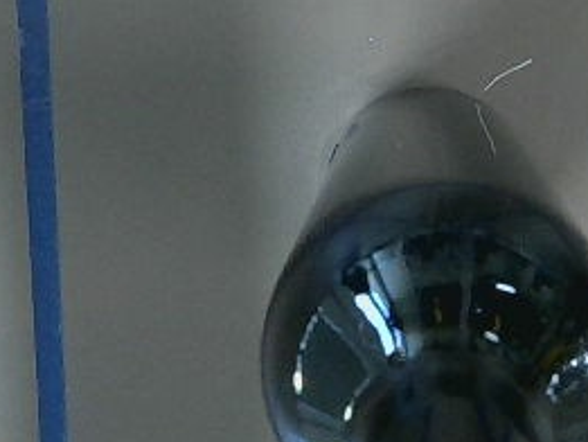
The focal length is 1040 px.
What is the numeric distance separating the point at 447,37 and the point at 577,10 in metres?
0.043

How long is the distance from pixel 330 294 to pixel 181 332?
18.6 centimetres

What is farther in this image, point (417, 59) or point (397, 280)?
point (417, 59)

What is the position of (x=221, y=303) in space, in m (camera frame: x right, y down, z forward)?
(-0.025, 0.028, 0.365)

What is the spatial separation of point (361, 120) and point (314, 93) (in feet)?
0.068

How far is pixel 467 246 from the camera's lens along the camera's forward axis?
187 millimetres

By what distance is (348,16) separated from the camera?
0.333 metres

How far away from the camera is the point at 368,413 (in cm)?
17.3

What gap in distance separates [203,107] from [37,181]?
63mm

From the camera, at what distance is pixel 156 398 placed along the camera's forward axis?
1.238 ft

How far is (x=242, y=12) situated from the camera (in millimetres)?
336

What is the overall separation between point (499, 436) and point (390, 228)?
5.1 centimetres

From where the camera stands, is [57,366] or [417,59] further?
[57,366]

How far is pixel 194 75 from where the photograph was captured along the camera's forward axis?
344mm

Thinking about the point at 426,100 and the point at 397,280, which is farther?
the point at 426,100

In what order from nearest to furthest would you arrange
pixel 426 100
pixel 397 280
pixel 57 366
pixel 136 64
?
1. pixel 397 280
2. pixel 426 100
3. pixel 136 64
4. pixel 57 366

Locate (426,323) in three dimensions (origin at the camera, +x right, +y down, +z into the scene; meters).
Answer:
(0.023, 0.018, 0.181)

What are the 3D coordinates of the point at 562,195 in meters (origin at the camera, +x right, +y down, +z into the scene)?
(0.089, -0.009, 0.342)

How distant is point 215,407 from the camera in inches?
14.81

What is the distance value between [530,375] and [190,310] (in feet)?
0.666

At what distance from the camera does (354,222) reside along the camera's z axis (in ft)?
0.645

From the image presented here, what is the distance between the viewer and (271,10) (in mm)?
335

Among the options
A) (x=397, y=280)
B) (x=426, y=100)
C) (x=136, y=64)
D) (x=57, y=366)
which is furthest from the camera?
(x=57, y=366)
